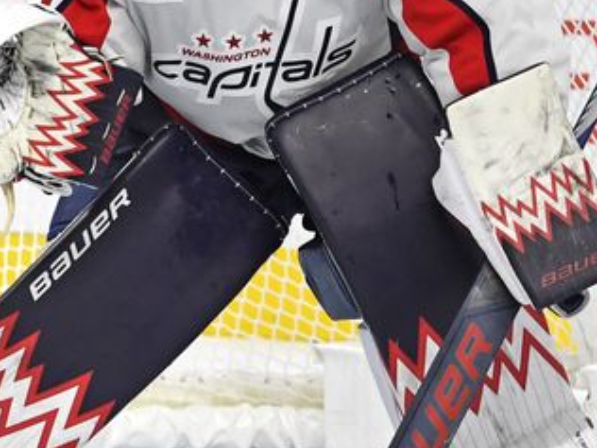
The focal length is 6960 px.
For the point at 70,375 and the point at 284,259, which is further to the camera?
the point at 284,259

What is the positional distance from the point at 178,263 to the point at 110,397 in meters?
0.20

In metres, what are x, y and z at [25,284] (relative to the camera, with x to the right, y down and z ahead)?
(-0.36, 0.08, 9.30)

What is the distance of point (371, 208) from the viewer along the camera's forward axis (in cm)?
906

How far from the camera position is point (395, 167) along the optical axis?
9.10 m

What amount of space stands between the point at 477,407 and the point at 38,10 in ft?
3.16

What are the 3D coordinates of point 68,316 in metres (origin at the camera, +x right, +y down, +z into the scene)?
(-0.30, 0.12, 9.24)

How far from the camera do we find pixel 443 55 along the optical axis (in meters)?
9.02

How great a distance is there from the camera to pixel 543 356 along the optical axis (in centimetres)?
924

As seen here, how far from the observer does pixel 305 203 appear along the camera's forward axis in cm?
916

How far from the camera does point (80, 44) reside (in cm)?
909

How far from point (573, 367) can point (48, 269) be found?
221cm

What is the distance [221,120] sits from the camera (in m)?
9.24

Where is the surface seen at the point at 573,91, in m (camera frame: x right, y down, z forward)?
(0.48, -0.23, 12.03)

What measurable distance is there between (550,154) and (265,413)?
297 cm

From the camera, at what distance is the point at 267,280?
12.9 metres

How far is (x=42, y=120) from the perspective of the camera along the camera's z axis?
870 centimetres

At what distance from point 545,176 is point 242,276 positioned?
2.15 ft

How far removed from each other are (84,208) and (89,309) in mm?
324

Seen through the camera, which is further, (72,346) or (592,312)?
(592,312)

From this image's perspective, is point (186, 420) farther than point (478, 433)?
Yes
